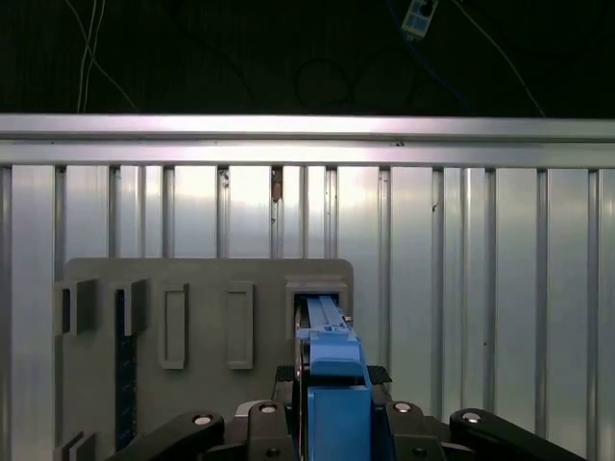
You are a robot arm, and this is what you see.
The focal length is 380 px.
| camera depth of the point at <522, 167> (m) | 0.286 |
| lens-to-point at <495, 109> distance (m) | 1.122 |
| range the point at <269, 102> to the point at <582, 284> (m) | 0.975 |
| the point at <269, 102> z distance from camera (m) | 1.107 |
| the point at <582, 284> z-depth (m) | 0.288 |
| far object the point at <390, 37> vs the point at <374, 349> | point at <390, 37> |
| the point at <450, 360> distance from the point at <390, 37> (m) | 1.068 |
